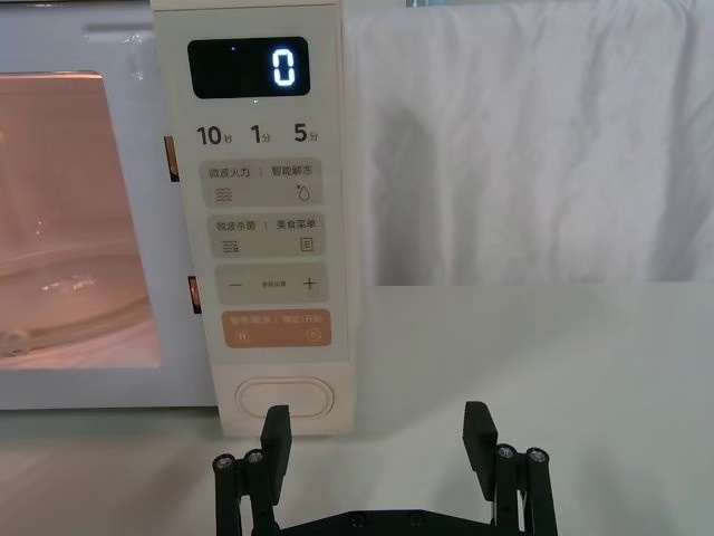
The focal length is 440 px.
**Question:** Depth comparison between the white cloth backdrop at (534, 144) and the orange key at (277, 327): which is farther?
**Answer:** the white cloth backdrop

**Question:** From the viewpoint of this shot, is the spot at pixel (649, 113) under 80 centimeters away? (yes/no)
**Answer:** yes

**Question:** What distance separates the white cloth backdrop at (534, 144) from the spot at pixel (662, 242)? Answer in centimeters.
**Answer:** 21.7 centimeters

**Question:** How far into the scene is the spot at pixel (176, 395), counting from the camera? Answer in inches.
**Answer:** 11.2 inches

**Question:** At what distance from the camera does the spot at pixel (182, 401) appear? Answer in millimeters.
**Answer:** 286 millimeters

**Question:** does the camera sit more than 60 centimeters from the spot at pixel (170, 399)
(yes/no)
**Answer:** no

